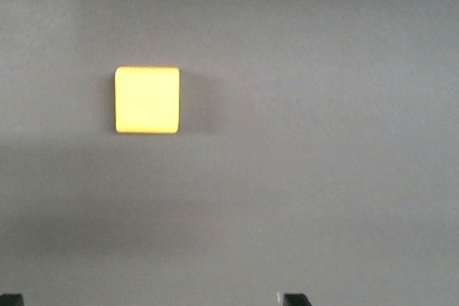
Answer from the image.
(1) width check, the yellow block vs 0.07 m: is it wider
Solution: No.
